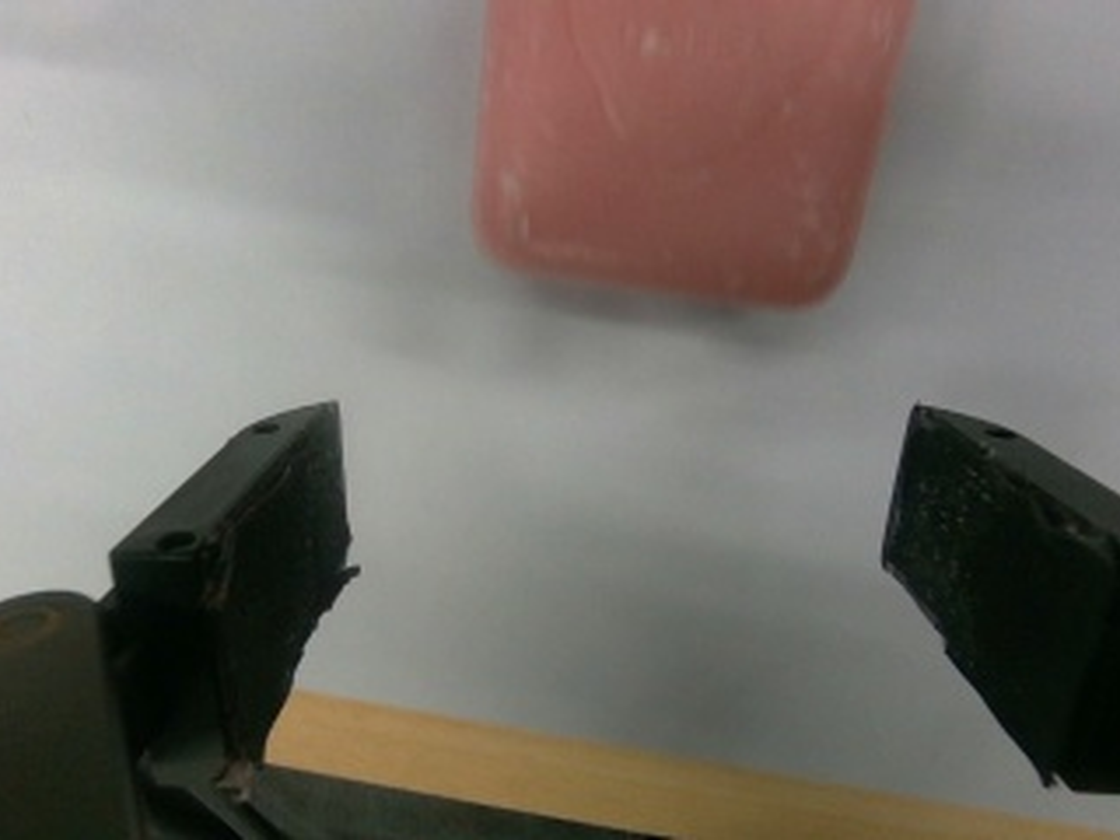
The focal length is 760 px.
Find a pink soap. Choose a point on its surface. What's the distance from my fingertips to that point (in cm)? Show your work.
Where the fingertips would meet: at (601, 463), depth ~ 11.2 cm
Pink soap: at (691, 141), depth ~ 9.4 cm
Ahead = object depth - fingertip depth = 9.4 - 11.2 = -1.8 cm
Right of the fingertips ~ 1.0 cm
Down from the fingertips ~ -4.1 cm
Distance = sqrt(ahead**2 + right**2 + down**2) = sqrt((-1.8)**2 + 1.0**2 + (-4.1)**2) = 4.6 cm
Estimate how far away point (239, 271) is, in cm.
13.6
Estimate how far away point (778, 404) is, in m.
0.138
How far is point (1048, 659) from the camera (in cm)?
7.1
